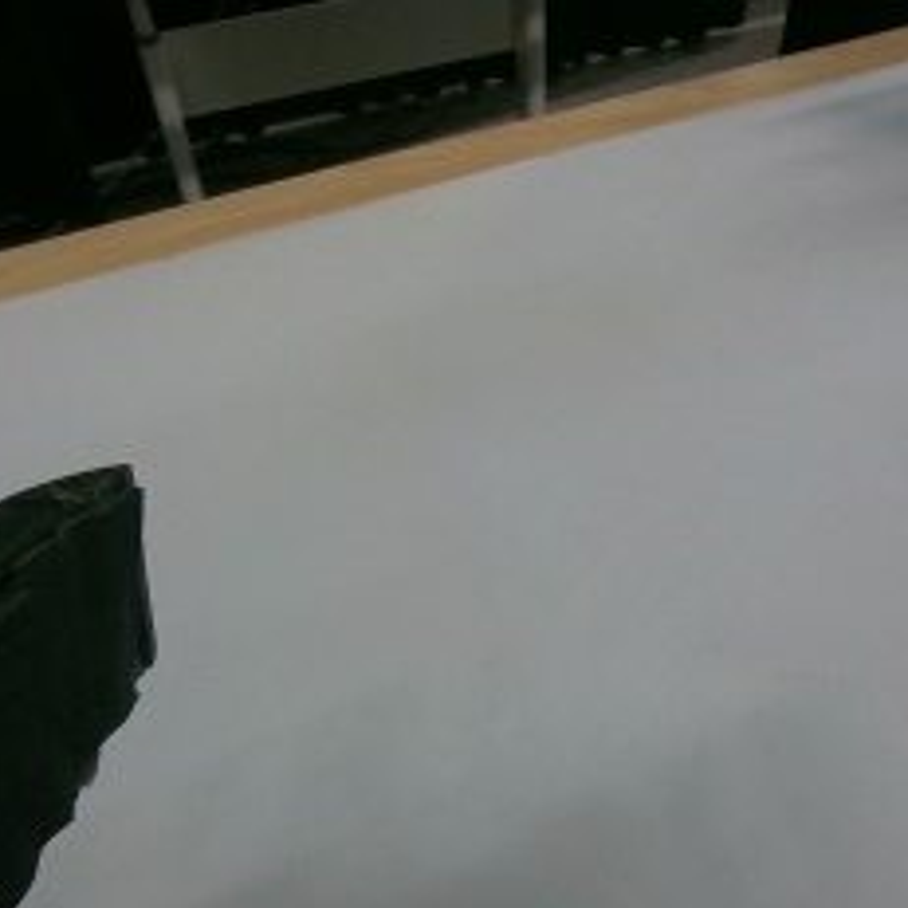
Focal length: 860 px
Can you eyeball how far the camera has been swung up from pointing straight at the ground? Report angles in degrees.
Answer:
49 deg
